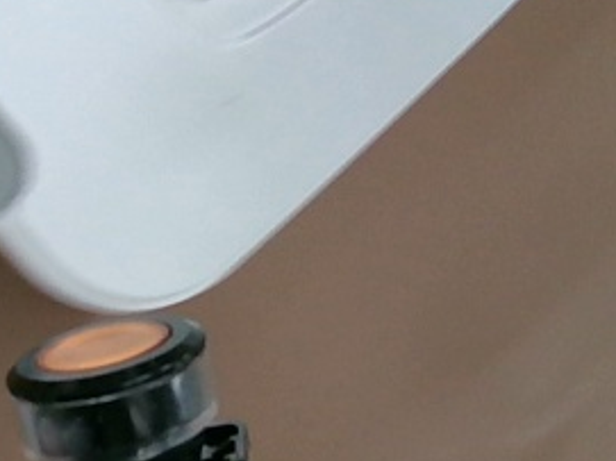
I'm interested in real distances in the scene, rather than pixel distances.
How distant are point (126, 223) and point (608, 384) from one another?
0.517 m

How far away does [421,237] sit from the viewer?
0.616 m

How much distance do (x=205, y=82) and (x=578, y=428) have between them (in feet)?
1.650

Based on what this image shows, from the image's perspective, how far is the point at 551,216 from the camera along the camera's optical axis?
0.673 m

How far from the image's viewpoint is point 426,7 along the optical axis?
40.7cm

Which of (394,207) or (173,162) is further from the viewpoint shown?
(394,207)

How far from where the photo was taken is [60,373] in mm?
152

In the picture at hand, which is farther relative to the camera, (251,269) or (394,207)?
(394,207)

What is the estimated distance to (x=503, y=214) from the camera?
2.129ft

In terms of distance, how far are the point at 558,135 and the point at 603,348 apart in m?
0.183

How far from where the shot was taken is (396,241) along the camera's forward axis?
607 mm

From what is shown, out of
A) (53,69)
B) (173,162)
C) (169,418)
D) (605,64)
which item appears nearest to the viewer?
(169,418)

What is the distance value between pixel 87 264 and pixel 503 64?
1.245 feet

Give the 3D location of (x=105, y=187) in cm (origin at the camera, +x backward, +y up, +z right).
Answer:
(-34.0, 1.7, -8.0)

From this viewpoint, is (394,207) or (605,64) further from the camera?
(605,64)

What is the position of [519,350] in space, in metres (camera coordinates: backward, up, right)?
(-0.684, -0.089, 0.155)

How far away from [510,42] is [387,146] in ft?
0.391

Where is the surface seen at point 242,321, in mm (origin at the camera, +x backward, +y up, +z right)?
(-558, -57, -43)

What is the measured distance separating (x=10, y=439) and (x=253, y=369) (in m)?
0.158

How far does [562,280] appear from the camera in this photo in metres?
0.691

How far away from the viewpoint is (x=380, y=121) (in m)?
0.402

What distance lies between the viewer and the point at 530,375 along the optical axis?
2.279 feet

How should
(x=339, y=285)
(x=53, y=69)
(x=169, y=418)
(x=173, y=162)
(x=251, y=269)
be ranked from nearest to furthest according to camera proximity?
1. (x=169, y=418)
2. (x=53, y=69)
3. (x=173, y=162)
4. (x=251, y=269)
5. (x=339, y=285)
